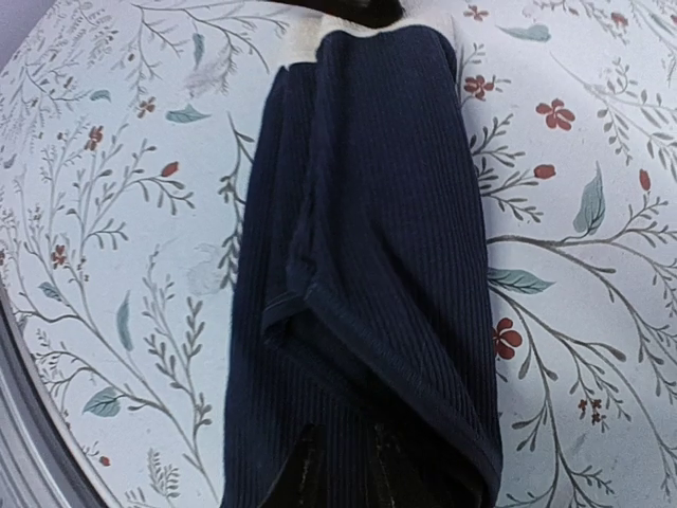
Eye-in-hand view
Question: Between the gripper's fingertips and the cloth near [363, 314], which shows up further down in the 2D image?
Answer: the gripper's fingertips

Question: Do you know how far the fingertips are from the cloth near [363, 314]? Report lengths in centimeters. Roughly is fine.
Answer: 4

